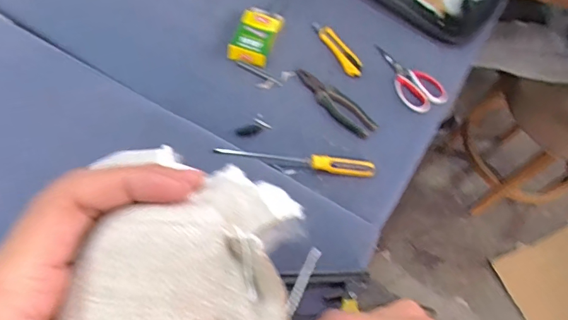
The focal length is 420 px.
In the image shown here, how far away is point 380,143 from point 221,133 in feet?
1.006

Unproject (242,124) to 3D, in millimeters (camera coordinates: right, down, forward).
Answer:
(-78, -66, 796)

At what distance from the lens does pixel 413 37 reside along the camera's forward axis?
3.341ft

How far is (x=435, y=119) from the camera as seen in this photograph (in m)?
0.885

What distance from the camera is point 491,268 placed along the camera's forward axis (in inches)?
60.14

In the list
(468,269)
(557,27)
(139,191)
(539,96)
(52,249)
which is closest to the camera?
(52,249)

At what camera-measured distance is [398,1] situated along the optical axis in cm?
105.2

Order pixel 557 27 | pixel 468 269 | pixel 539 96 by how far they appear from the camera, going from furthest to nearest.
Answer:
pixel 468 269 > pixel 557 27 > pixel 539 96

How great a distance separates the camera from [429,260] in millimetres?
1505

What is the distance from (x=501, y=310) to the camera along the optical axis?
143.3 cm

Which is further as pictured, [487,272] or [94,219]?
[487,272]

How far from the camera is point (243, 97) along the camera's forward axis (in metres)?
0.827

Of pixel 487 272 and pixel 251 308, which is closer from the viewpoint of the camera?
pixel 251 308

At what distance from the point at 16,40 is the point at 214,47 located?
39.5 centimetres

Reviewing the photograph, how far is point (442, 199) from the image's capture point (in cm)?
166.1

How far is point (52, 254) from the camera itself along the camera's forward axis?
0.466 ft

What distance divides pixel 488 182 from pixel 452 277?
1.240ft

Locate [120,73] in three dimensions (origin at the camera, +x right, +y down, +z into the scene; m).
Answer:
(-0.323, -0.171, 0.827)

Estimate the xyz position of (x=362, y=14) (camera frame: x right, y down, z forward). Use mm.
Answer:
(193, -358, 1034)

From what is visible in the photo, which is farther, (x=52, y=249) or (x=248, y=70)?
(x=248, y=70)

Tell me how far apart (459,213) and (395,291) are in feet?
1.495

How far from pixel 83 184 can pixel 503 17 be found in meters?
1.463

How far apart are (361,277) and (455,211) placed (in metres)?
1.168
